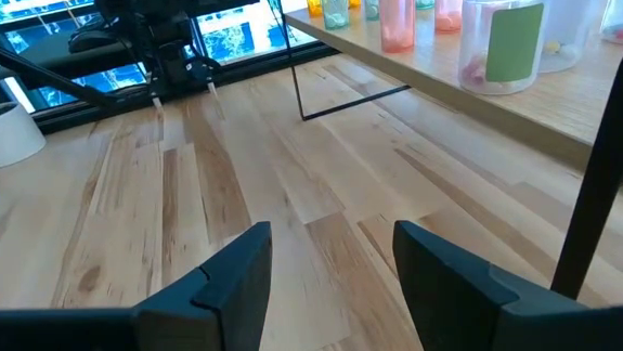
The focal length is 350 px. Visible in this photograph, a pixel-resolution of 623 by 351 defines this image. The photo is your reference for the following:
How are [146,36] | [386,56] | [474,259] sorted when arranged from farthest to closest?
[146,36] > [386,56] > [474,259]

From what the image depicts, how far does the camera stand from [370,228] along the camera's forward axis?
31.2 cm

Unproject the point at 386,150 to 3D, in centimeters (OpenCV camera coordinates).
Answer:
(8.8, -3.0, 41.4)

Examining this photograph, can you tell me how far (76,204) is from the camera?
420 mm

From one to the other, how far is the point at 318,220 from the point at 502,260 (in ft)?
0.505

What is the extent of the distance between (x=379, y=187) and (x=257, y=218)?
12.7cm

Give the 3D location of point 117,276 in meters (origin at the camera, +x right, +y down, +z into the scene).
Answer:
(-0.174, 0.091, 0.308)

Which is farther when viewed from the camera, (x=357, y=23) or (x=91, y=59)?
(x=91, y=59)

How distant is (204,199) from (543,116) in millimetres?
329

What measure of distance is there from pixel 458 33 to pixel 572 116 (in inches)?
5.39

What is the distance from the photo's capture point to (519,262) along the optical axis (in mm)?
260

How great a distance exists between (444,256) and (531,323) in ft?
0.091

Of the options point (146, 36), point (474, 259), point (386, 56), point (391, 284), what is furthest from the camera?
point (146, 36)

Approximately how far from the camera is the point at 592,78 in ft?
0.530

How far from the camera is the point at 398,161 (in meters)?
0.390

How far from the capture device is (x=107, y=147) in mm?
542

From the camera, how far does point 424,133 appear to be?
431 millimetres

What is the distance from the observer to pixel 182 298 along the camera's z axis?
60mm

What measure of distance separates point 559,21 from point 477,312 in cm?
15.6

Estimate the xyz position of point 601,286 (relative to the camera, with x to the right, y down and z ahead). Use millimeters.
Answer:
(194, 74, 236)

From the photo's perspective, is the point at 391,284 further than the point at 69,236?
No

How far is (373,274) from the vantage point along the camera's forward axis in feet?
0.890

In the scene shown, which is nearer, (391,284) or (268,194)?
(391,284)
